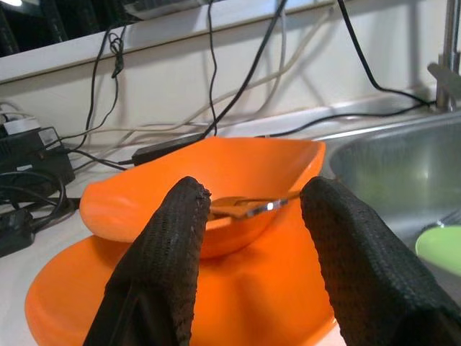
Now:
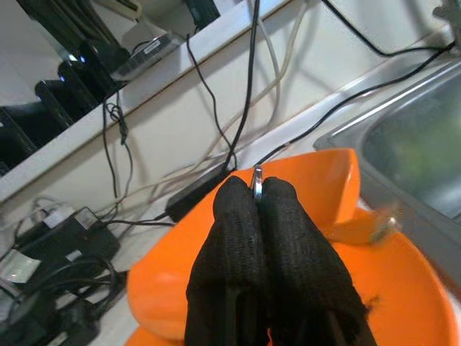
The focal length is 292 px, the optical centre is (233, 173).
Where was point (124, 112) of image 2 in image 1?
[125, 49]
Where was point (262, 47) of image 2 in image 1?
[276, 38]
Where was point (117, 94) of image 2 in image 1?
[124, 27]
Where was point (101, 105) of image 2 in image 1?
[103, 32]
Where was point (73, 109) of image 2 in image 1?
[71, 25]
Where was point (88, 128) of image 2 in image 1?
[81, 51]
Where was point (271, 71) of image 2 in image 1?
[276, 64]
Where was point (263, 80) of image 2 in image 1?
[267, 69]
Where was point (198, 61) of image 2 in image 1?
[214, 28]
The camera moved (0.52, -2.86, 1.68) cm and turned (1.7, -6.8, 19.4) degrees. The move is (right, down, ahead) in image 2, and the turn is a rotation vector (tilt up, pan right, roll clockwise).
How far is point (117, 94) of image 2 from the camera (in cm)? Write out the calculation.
Same point in image 1: (124, 27)
Lens distortion: small
Without the rotation = (124, 27) rotated by (-1.7, 6.8, -19.4) degrees = (125, 80)
Disparity in y = 80 - 94 = -14 px
Pixels from centre = 80 - 173 = -93 px
Depth = (focal length * move down - pixels from centre * move ahead) / disparity = (292 * (-2.86) - (-93) * 1.68) / (-14) = (-835.12 - (-156.24)) / (-14) = -678.88 / (-14) = 48.5 cm
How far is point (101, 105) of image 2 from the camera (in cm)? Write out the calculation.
Same point in image 1: (103, 32)
Lens distortion: small
Without the rotation = (103, 32) rotated by (-1.7, 6.8, -19.4) degrees = (108, 91)
Disparity in y = 91 - 105 = -14 px
Pixels from centre = 91 - 173 = -82 px
Depth = (focal length * move down - pixels from centre * move ahead) / disparity = (292 * (-2.86) - (-82) * 1.68) / (-14) = (-835.12 - (-137.76)) / (-14) = -697.36 / (-14) = 49.8 cm
